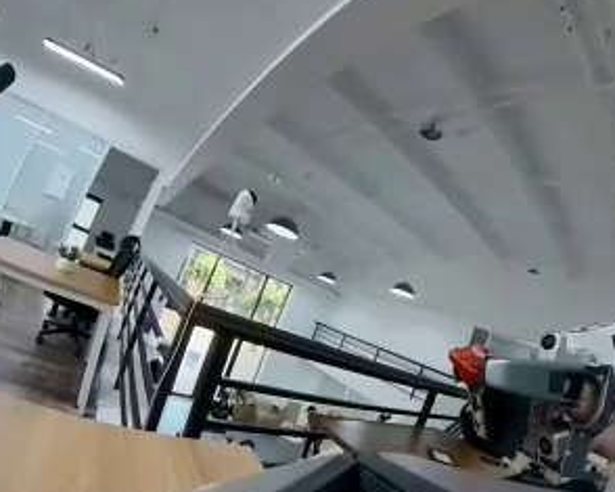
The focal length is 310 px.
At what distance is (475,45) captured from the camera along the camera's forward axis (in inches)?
88.08

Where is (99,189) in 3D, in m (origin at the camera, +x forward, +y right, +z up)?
(6.614, -4.664, 1.358)

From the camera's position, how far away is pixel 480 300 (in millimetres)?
5977

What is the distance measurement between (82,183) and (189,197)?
3.07 metres

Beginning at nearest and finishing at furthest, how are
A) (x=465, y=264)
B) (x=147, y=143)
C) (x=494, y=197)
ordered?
(x=494, y=197) < (x=147, y=143) < (x=465, y=264)

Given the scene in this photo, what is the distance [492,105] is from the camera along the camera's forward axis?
255.9 centimetres

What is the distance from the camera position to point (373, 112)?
366.3cm

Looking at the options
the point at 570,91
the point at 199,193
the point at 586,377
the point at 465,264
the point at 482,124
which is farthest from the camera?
the point at 199,193

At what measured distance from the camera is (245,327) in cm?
111.4

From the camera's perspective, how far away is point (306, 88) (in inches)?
61.64

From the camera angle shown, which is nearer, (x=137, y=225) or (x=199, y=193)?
(x=137, y=225)

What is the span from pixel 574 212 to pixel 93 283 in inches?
205.71

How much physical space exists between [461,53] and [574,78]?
0.97 metres

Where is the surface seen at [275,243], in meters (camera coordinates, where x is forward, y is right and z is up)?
(7.628, -0.781, 0.057)

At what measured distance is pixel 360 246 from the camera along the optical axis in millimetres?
7795

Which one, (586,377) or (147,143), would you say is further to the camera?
(147,143)

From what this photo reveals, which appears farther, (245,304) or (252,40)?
(245,304)

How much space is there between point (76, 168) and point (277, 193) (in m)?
3.95

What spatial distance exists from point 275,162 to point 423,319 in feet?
15.15

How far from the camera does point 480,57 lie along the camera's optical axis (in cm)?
232.6

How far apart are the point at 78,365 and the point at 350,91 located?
12.455 ft

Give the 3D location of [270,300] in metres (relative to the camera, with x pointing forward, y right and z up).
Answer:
(7.664, -0.912, -1.322)

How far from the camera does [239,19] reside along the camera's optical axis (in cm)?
312.2
